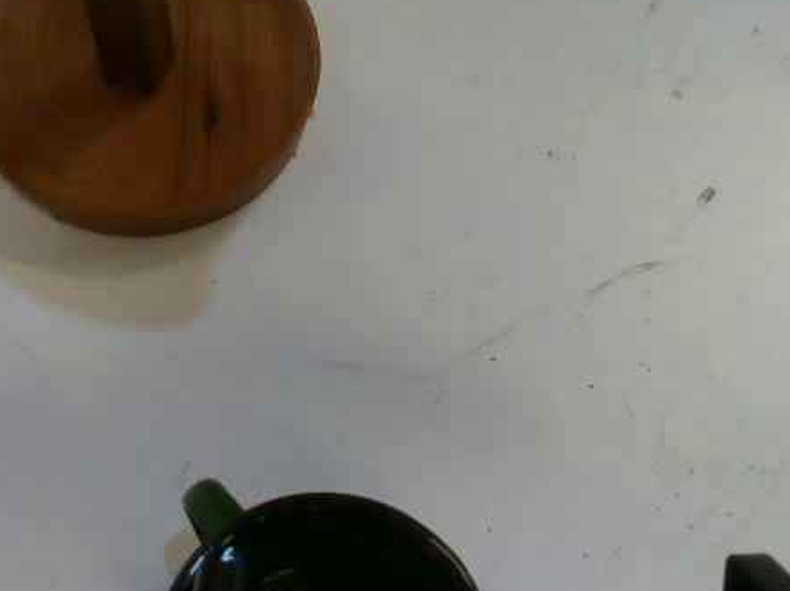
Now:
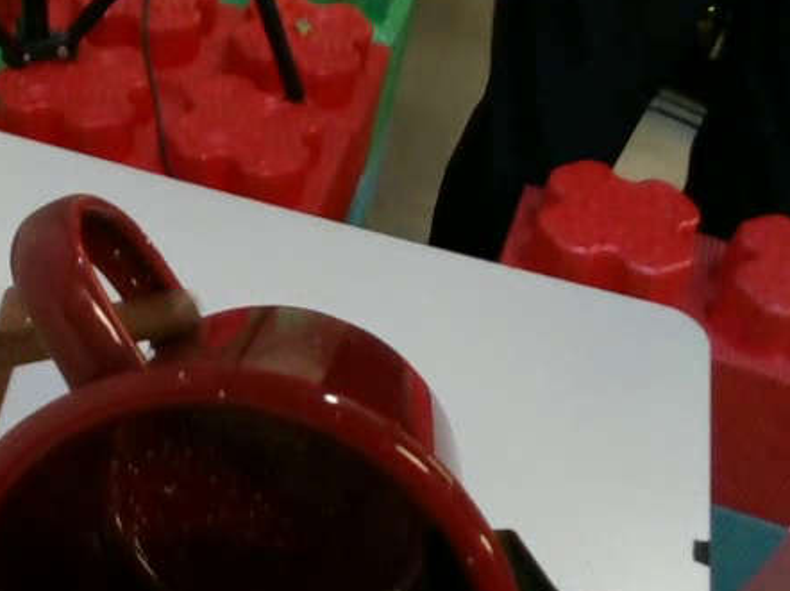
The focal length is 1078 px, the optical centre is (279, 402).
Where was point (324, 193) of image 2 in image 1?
out of view
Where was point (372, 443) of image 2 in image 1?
moved
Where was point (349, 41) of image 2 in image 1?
out of view
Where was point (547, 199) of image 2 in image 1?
out of view
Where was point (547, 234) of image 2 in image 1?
out of view
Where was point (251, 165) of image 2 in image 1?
out of view
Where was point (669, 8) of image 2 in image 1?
out of view
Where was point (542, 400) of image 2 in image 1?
out of view
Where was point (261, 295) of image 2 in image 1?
out of view
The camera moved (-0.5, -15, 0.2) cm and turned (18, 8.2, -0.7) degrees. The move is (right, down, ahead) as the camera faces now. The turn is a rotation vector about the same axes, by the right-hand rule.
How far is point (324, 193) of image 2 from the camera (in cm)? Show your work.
Match in image 1: out of view, so can't triangulate
Depth ≈ 88.2 cm
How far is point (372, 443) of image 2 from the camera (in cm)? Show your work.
Match in image 1: it moved, so can't triangulate
Depth ≈ 14.5 cm
